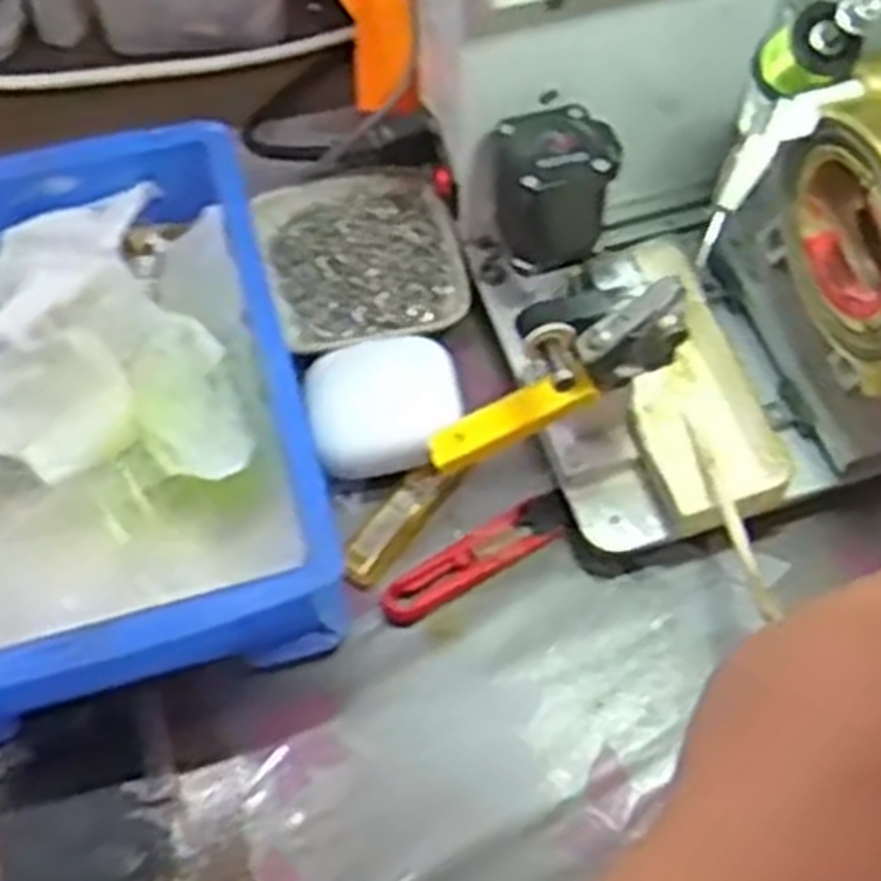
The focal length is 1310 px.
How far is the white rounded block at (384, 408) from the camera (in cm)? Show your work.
Edge pixels: (306, 407), (464, 407)
Real span ≈ 7.0 cm
Span in the image = 464 − 306 = 158 px
Distance = focal length × real span ÷ span in the image = 1310 × 7.0 ÷ 158 = 58.0 cm
